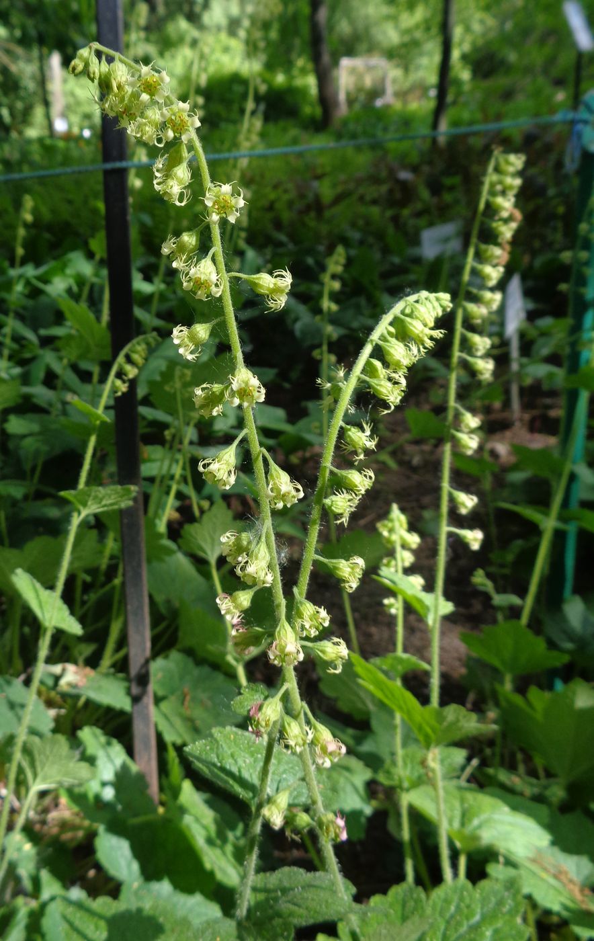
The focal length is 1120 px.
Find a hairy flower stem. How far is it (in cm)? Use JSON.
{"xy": [271, 546], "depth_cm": 37.0}
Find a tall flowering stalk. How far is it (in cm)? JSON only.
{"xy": [275, 484], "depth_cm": 36.6}
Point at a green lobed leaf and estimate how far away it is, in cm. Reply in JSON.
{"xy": [418, 713], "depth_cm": 46.6}
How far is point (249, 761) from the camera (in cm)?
43.5
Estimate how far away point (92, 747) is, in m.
0.548
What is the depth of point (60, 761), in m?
0.500
